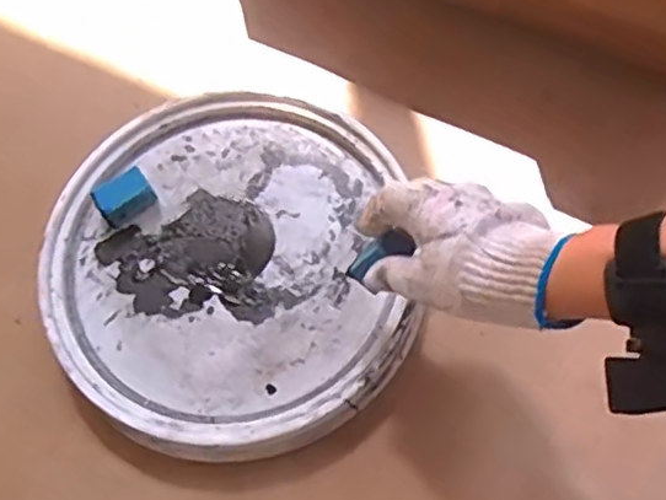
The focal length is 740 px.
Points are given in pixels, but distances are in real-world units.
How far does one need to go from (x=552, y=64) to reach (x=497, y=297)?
0.322 metres

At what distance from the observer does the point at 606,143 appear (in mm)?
611

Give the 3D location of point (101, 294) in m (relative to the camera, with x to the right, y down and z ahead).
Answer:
(-0.181, 0.035, 0.578)

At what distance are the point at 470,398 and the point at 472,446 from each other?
3.3 cm

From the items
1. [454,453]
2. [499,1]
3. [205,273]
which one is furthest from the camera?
[499,1]

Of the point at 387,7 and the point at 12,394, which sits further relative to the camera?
the point at 387,7

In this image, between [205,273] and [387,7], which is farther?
[387,7]

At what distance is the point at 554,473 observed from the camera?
51.4 centimetres

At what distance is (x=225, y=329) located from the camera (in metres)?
0.558

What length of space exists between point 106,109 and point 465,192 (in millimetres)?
399

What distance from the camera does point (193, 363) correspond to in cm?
54.9

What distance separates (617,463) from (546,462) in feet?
0.160

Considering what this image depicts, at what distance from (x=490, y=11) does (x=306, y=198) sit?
24.9 cm

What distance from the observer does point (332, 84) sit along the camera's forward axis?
26.65 inches

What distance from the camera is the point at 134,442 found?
55.0cm

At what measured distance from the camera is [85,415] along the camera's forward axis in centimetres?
55.6

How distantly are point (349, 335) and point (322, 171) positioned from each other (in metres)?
0.144

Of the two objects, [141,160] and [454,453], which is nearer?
[454,453]

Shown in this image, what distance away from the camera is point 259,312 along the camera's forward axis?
1.846 ft

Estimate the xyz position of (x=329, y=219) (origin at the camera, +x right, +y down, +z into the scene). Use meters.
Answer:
(-0.002, -0.024, 0.591)

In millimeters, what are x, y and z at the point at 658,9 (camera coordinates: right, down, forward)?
(256, -189, 585)

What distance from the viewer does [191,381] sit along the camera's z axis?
1.784ft

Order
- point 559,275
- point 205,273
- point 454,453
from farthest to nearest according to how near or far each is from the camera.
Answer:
point 205,273 > point 454,453 > point 559,275
